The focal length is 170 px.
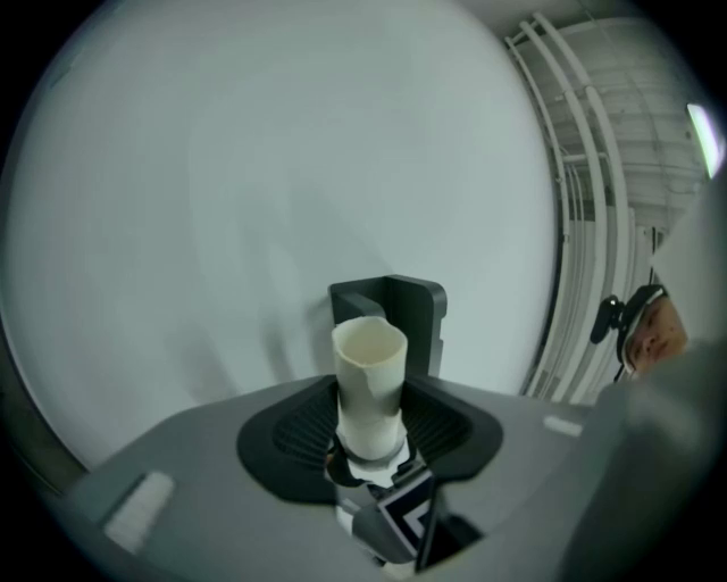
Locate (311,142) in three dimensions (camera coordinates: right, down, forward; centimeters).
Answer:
(-6.3, -17.3, 15.9)

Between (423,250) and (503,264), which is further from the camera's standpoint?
(503,264)

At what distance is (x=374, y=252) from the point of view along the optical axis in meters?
0.212

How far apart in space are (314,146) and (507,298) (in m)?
0.480

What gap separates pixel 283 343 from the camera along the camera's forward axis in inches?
7.35

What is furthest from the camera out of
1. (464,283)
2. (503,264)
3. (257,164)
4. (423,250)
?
(503,264)

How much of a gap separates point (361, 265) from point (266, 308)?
0.122m

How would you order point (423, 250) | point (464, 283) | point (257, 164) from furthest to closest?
point (464, 283) → point (423, 250) → point (257, 164)

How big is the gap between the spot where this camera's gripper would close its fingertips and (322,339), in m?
0.113

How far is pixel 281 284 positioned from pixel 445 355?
0.961 ft

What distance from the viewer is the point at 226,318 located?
0.158 metres

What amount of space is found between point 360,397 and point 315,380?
0.026 m

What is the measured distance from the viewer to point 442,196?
0.763ft

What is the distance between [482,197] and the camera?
263 millimetres

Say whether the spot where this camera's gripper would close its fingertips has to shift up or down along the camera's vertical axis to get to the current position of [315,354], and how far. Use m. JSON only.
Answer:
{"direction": "down", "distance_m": 0.027}

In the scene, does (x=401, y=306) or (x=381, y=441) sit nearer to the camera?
(x=381, y=441)

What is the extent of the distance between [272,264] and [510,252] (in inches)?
18.32

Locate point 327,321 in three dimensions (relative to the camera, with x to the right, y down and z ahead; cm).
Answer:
(-4.6, 3.7, 20.4)

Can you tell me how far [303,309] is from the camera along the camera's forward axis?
19.1 cm

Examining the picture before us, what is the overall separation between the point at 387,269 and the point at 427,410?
0.176m

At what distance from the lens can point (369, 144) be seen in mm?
182

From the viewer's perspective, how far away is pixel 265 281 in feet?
0.558

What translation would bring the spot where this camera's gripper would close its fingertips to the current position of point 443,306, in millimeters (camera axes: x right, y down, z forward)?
(69, -38, 51)

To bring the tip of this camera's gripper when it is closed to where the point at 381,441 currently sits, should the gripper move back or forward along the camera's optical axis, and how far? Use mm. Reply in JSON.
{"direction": "back", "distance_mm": 21}

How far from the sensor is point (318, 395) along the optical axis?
0.071 m

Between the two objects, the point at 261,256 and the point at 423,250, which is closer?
the point at 261,256

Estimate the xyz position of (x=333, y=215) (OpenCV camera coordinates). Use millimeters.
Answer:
(-37, -87, 187)
